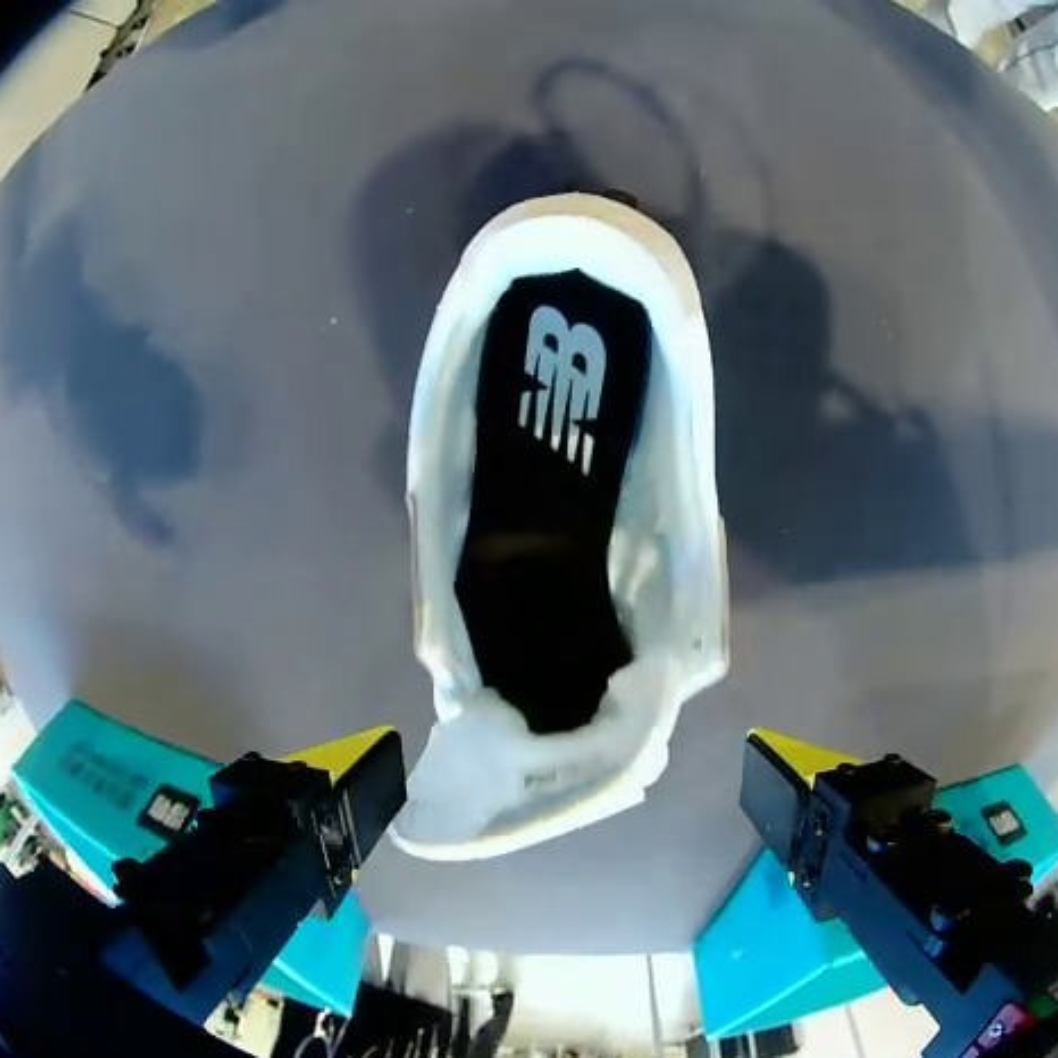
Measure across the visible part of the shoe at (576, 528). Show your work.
Real size ≈ 8.7 cm
Edges: (412, 522), (721, 534)
Size in pixels = √((721 - 412)² + (534 - 522)²) = 309 px
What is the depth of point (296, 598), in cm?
24.4
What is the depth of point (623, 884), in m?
0.362
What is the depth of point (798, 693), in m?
0.272
